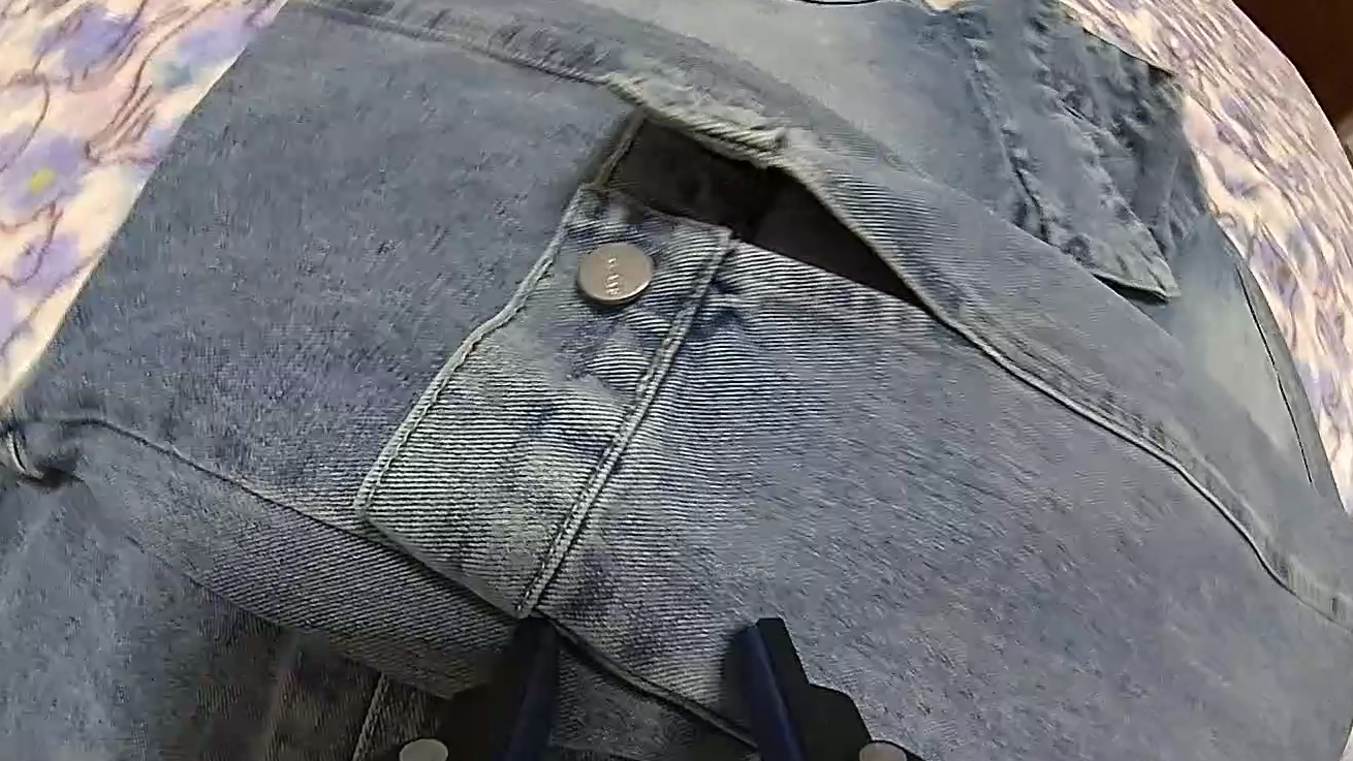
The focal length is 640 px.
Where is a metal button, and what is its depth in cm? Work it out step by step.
Position in the image: (618, 273)
Edge pixels: (581, 290), (649, 257)
Size in the image = sqrt((649 - 581)**2 + (290 - 257)**2) = 76 px
Actual size ~ 1.8 cm
Distance = focal length * actual size / size in the image = 640 * 1.8 / 76 = 15.2 cm
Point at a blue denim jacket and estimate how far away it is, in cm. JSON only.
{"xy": [331, 422], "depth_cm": 12.6}
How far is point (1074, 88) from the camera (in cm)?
20.6
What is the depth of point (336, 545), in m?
0.123
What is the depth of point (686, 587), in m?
0.132
